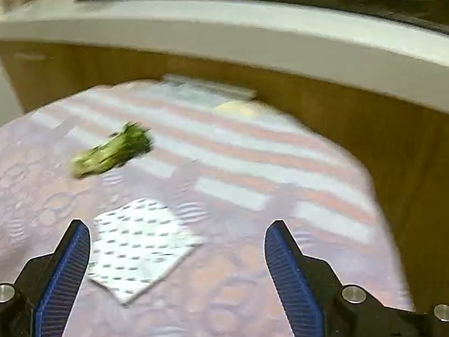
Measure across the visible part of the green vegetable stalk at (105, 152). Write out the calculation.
Real span ≈ 9.2 cm
Edge pixels: (71, 170), (147, 132)
Span in the image = √((147 - 71)² + (170 - 132)²) = 85 px
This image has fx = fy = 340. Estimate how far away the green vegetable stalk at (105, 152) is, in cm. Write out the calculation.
Distance from the camera = focal length × real span / span in the image = 340 × 9.2 / 85 = 36.8 cm
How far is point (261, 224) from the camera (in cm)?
26.8
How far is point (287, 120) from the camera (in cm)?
37.1
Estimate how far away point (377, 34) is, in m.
0.285
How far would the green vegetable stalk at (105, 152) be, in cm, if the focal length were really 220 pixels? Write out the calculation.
Distance from the camera = focal length × real span / span in the image = 220 × 9.2 / 85 = 23.8 cm
